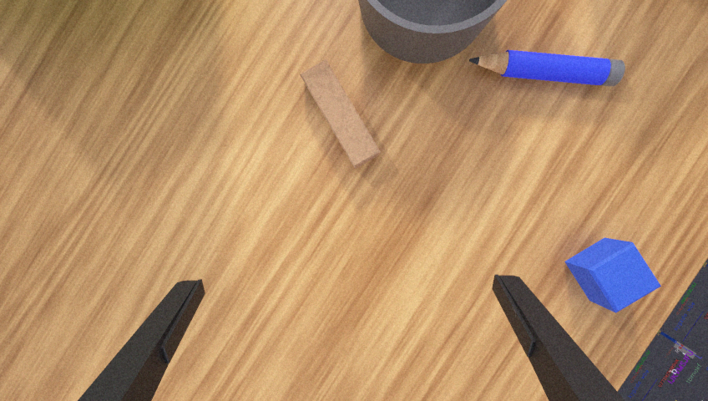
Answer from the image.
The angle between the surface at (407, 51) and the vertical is 4 deg.
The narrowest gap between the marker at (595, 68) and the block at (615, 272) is 0.091 meters.
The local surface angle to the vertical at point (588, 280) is 0 deg.
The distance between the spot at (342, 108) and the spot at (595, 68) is 0.148 meters.
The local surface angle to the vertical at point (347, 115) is 90 deg.
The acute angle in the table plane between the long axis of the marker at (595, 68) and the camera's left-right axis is 6 deg.
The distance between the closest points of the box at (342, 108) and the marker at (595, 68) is 0.075 meters.
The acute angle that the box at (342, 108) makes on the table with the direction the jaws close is 61 deg.
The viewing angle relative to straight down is 3 deg.
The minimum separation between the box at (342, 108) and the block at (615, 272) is 0.132 meters.
